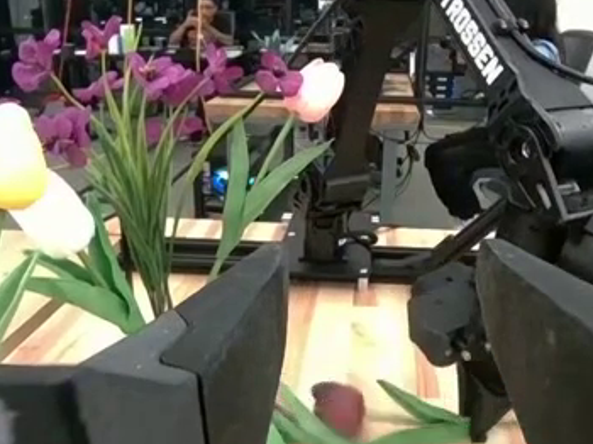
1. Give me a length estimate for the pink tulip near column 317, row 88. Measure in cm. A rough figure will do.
About 5 centimetres
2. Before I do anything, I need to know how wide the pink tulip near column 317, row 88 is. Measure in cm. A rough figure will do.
About 3 centimetres
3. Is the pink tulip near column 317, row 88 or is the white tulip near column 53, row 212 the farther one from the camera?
The pink tulip
